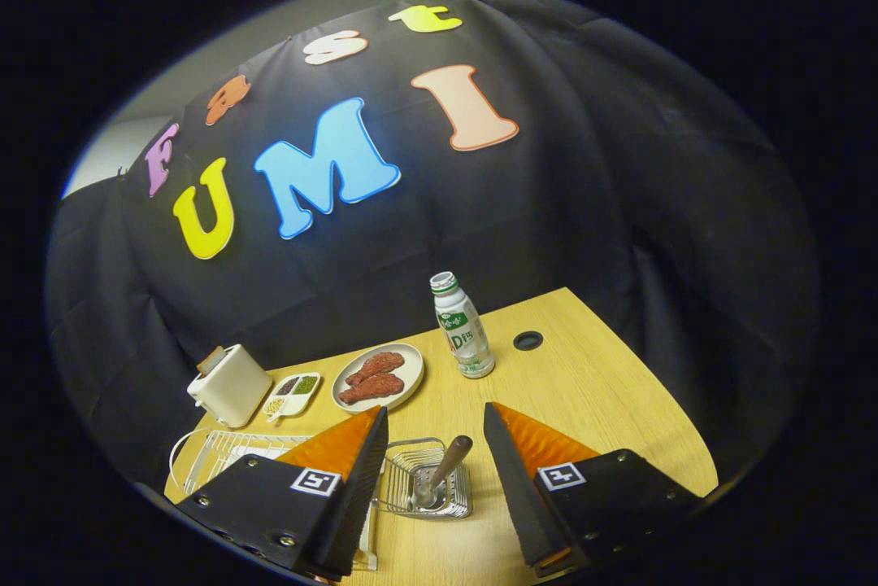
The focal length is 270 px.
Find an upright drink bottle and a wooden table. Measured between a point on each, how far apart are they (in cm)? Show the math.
Upright drink bottle: at (462, 325), depth ~ 35.5 cm
Wooden table: at (599, 399), depth ~ 26.8 cm
Gap across the image ~ 19.7 cm
Depth gap = 35.5 - 26.8 = 8.7 cm
Straight-line distance = sqrt(gap across the image**2 + depth gap**2) = sqrt(19.7**2 + 8.7**2) = 21.5 cm
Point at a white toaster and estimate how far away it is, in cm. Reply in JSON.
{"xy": [230, 387], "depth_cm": 47.0}
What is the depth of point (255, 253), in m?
0.59
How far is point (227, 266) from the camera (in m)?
0.60
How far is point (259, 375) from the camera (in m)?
0.59
